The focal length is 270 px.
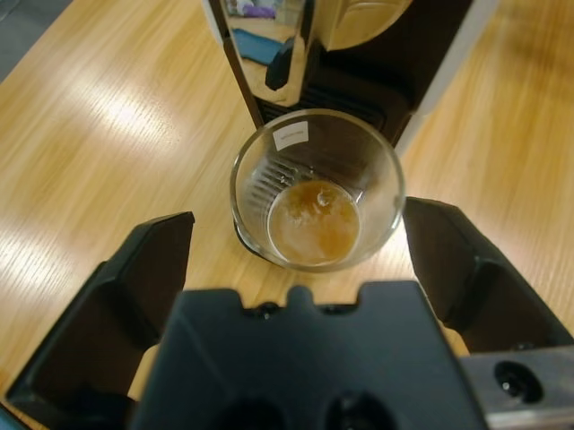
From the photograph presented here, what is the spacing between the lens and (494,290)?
2.86 inches

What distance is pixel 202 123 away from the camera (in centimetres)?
24.7

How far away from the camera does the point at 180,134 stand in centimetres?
24.5

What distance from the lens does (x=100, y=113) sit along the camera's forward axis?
0.256m

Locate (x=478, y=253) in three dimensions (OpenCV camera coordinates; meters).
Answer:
(0.051, 0.006, 0.074)

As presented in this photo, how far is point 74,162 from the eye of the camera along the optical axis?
0.243m

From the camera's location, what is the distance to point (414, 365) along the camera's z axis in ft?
0.143

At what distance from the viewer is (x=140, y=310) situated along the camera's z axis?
79 mm

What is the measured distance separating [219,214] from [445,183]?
0.189 m

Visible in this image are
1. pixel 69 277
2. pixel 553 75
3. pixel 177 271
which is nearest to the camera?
pixel 177 271

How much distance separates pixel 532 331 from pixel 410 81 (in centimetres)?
8.8

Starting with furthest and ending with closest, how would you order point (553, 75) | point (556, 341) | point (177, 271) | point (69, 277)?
point (553, 75), point (69, 277), point (177, 271), point (556, 341)

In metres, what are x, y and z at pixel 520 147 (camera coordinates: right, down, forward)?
(0.193, -0.072, 0.223)

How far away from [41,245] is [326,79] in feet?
0.879

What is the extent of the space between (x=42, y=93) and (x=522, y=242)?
0.466 meters

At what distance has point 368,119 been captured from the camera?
118mm

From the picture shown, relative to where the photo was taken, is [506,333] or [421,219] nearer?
[506,333]

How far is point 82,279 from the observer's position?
8.47 inches

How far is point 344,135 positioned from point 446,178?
141mm

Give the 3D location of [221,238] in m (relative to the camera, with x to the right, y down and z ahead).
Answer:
(-0.059, 0.005, 0.218)

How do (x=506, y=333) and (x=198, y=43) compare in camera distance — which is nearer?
(x=506, y=333)

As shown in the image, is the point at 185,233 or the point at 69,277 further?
the point at 69,277

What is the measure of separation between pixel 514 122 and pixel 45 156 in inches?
16.87
